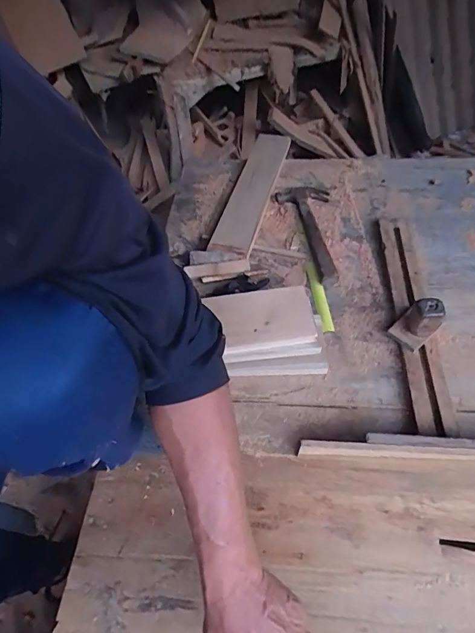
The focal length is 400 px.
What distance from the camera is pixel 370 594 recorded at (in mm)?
468

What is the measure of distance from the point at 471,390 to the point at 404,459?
0.532 feet

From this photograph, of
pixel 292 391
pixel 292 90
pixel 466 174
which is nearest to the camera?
pixel 292 391

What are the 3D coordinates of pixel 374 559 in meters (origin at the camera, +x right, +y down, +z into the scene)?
(0.167, 0.295, 0.488)

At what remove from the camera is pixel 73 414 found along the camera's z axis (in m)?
0.215

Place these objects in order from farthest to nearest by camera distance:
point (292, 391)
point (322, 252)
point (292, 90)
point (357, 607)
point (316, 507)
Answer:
point (292, 90)
point (322, 252)
point (292, 391)
point (316, 507)
point (357, 607)

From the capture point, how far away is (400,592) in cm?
46.7

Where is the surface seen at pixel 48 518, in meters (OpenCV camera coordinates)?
(-0.564, 0.602, 1.195)

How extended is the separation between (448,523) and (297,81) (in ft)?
8.088

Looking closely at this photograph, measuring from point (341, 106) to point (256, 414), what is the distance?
7.673ft

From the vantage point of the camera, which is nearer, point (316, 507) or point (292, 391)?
point (316, 507)

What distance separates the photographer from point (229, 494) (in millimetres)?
368

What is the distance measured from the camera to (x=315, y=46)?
2.215 m

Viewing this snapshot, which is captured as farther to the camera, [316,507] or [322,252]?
[322,252]

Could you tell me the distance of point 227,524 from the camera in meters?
0.360

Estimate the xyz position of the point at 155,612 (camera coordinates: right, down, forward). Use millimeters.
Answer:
(-96, 346, 469)

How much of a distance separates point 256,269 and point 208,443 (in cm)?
46.7

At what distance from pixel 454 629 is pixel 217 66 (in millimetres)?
2127

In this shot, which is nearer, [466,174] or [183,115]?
[466,174]

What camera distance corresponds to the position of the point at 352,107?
2419 millimetres

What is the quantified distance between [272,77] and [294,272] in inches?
76.10

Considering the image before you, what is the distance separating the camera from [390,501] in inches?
20.58

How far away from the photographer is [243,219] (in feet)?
2.753
